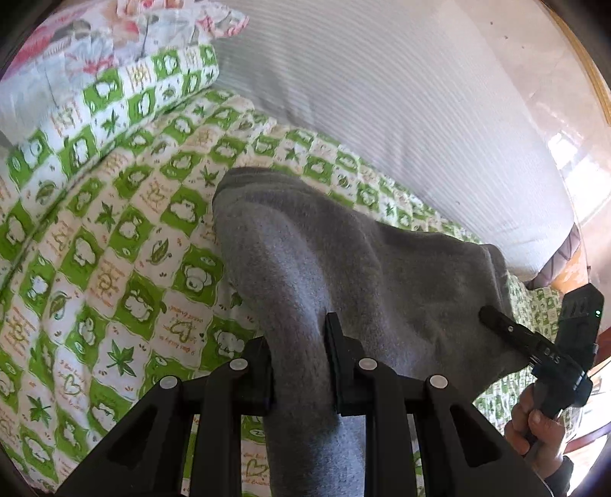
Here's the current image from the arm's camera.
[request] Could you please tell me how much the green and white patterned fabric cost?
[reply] Sorry, the photo can't show its price.
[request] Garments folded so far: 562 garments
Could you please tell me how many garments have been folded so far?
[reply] 562 garments
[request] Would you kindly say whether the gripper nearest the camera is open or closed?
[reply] The gripper is open, with a gap between its two jaws.
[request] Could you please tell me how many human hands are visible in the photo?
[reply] One human hand is visible, at the lower right.
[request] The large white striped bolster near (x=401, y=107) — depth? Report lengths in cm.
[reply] 32.1 cm.
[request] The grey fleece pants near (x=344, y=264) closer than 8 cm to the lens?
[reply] No.
